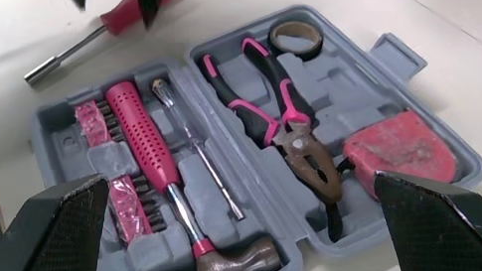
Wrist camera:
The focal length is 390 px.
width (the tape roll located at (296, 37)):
0.043m
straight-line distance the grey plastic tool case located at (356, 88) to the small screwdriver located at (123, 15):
0.217m
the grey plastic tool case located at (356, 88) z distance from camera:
0.286m
